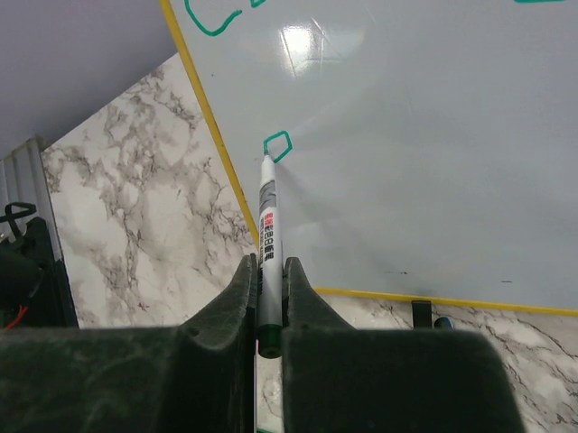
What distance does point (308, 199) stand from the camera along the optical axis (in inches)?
9.07

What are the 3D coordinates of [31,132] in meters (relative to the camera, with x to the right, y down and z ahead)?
(-0.426, -0.142, 0.571)

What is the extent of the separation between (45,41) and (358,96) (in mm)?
536

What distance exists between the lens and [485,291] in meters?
0.238

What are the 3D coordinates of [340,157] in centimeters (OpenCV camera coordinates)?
(2.8, -3.5, 20.3)

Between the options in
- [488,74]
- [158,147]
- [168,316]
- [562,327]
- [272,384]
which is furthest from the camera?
[158,147]

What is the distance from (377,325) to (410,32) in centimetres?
21.1

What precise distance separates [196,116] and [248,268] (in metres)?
0.394

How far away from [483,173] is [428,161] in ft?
0.094

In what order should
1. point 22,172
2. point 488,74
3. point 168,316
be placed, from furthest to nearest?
point 22,172 > point 168,316 > point 488,74

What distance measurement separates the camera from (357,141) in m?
0.194

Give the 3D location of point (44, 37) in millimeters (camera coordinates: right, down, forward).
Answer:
(-350, -257, 495)

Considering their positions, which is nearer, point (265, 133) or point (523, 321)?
point (265, 133)

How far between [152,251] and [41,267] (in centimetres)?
15.3

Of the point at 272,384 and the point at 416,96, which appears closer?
the point at 416,96

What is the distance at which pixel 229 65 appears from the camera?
0.611ft

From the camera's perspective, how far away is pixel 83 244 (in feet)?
1.420

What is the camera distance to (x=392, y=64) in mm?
163

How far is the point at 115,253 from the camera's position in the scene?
1.341 feet

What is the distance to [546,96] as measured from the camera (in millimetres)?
153

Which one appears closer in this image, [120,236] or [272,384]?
[272,384]

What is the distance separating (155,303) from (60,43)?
0.423m

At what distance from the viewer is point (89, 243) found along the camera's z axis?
0.431 m
